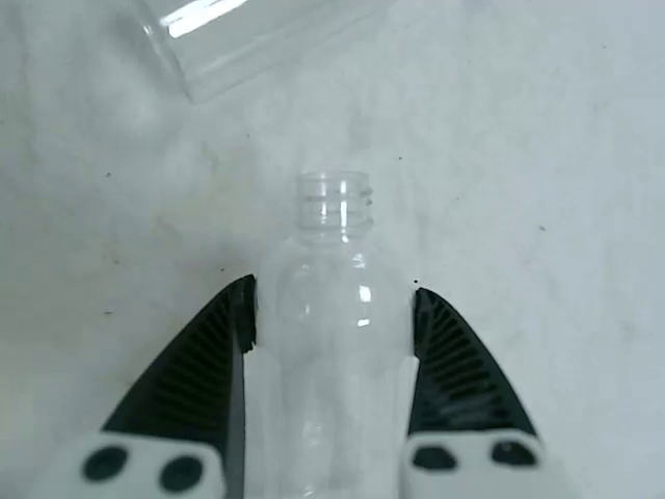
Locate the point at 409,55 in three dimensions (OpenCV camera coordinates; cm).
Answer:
(2.7, -7.6, 18.3)

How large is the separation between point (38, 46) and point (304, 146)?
9.3cm

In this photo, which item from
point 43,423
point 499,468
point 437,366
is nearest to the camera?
point 499,468

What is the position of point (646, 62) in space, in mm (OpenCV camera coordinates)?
(137, -84, 209)

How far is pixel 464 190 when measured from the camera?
0.184 meters

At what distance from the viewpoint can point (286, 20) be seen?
0.560 ft

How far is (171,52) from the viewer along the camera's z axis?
16.2 centimetres

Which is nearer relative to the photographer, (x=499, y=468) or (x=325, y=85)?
(x=499, y=468)

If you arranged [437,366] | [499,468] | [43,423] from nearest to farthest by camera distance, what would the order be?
[499,468], [437,366], [43,423]

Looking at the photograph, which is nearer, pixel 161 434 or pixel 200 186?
pixel 161 434

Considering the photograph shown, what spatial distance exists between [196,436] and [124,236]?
9.2cm

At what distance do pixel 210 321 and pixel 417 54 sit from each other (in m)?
0.131

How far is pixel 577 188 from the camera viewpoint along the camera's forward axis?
0.192 m

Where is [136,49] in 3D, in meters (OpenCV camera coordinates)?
(-0.070, -0.068, 0.160)

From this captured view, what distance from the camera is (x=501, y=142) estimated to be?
189 mm

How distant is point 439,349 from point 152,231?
102 mm

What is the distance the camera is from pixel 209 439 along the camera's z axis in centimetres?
8.5

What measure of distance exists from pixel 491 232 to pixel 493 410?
104 mm

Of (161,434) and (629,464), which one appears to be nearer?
(161,434)

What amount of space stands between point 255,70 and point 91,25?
0.055 metres

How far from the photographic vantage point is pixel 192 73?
16.3 centimetres

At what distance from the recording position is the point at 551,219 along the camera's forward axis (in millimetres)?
189

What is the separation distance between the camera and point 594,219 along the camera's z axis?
19.3cm
